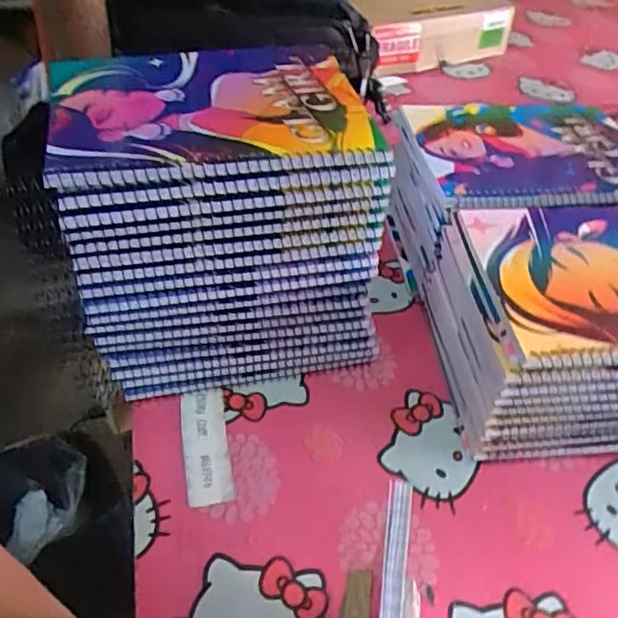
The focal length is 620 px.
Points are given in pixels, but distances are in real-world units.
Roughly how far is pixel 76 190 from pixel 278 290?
0.491 feet

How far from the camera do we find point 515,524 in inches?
16.40

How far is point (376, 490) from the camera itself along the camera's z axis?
428 millimetres

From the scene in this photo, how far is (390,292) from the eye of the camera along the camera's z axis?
0.57 m

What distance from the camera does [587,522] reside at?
0.42 meters

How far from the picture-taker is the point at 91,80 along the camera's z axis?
405 mm

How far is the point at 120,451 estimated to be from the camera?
1038mm

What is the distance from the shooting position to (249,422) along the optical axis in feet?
1.52

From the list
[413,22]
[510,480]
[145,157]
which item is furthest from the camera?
[413,22]

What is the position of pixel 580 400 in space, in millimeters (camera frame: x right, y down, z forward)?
(175, 59, 401)

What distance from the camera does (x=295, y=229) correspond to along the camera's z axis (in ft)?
1.30

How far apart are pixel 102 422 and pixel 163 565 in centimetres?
69.0

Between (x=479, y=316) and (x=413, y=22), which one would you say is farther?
(x=413, y=22)

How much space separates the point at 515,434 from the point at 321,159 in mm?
227

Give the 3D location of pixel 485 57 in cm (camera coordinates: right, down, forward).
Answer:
(27.6, -39.4, 97.3)

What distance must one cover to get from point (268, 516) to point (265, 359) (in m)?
0.12

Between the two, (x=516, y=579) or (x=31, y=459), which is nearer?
(x=516, y=579)

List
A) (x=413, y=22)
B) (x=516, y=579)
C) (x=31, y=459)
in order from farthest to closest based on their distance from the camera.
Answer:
1. (x=31, y=459)
2. (x=413, y=22)
3. (x=516, y=579)

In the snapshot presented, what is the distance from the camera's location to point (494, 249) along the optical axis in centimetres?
43.8

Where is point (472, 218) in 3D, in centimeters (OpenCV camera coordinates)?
(12.1, -6.7, 46.0)

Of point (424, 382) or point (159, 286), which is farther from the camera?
point (424, 382)

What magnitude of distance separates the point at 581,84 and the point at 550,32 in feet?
0.56

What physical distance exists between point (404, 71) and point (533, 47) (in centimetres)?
28.8
